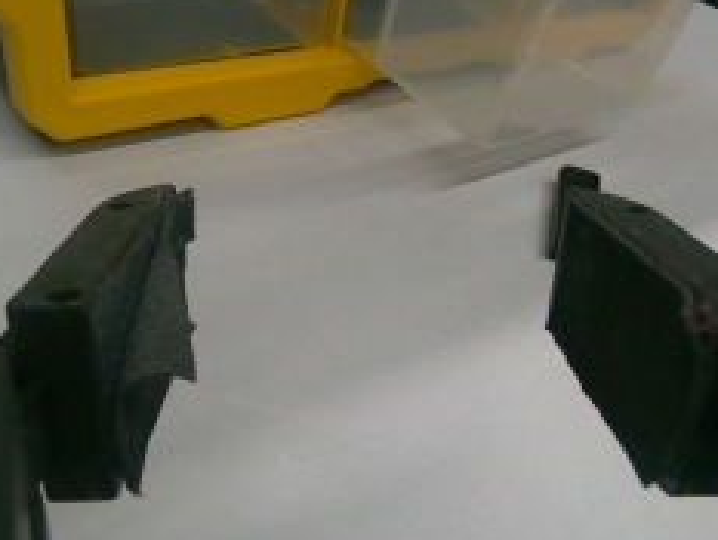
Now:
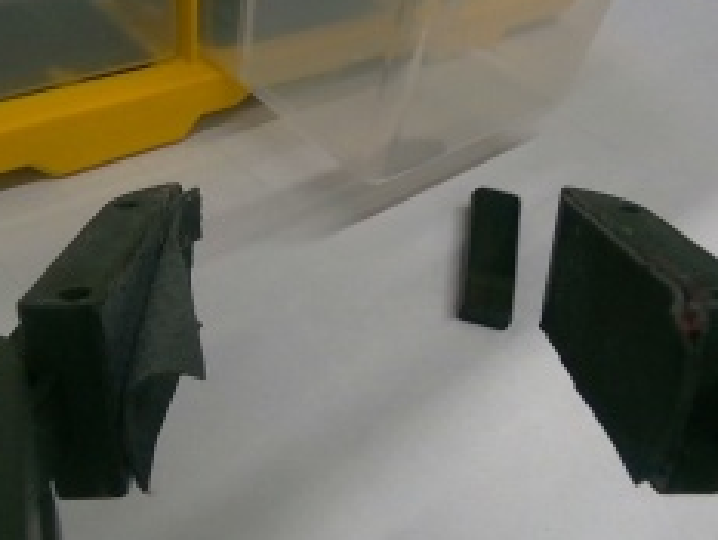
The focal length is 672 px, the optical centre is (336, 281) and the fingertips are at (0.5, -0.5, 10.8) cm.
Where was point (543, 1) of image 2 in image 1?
[621, 30]
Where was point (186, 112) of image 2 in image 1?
[324, 89]
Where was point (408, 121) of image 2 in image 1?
[513, 109]
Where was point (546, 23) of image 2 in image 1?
[621, 50]
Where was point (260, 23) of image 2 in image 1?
[397, 19]
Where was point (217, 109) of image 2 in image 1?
[349, 90]
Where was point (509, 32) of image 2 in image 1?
[592, 51]
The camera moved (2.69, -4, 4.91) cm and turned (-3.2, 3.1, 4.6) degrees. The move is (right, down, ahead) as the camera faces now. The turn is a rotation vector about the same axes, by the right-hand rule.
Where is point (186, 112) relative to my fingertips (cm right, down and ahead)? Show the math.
In image 1: (324, 89)
Lens distortion: small
With the camera's turn undone = (324, 89) rotated by (3.2, -3.1, -4.6) degrees = (270, 50)
Disparity in x = 270 - 186 = 84 px
Pixels from centre = 270 - 336 = -66 px
Depth = (focal length * move right - pixels from centre * move ahead) / disparity = (672 * 2.69 - (-66) * 4.91) / 84 = (1807.68 - (-324.06)) / 84 = 2131.74 / 84 = 25.4 cm
Right of the camera = (x - centre x) * depth / focal length = (186 - 336) * 25.4 / 672 = -5.7 cm
Down from the camera = (y - centre y) * depth / focal length = (112 - 281) * 25.4 / 672 = -6.4 cm
From the fingertips = (right, down, depth) - fingertips = (-5.7, -6.4, 25.4) - (0.5, -0.5, 10.8) = (-6.2, -5.9, 14.6) cm
Would closing now pinch that exact spot? no
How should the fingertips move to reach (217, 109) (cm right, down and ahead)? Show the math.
In image 1: (349, 90)
Lens distortion: small
With the camera's turn undone = (349, 90) rotated by (3.2, -3.1, -4.6) degrees = (295, 50)
Disparity in x = 295 - 217 = 78 px
Pixels from centre = 295 - 336 = -41 px
Depth = (focal length * move right - pixels from centre * move ahead) / disparity = (672 * 2.69 - (-41) * 4.91) / 78 = (1807.68 - (-201.31)) / 78 = 2008.99 / 78 = 25.8 cm
Right of the camera = (x - centre x) * depth / focal length = (217 - 336) * 25.8 / 672 = -4.6 cm
Down from the camera = (y - centre y) * depth / focal length = (109 - 281) * 25.8 / 672 = -6.6 cm
From the fingertips = (right, down, depth) - fingertips = (-4.6, -6.6, 25.8) - (0.5, -0.5, 10.8) = (-5.1, -6.1, 15.0) cm
Would closing now pinch that exact spot? no
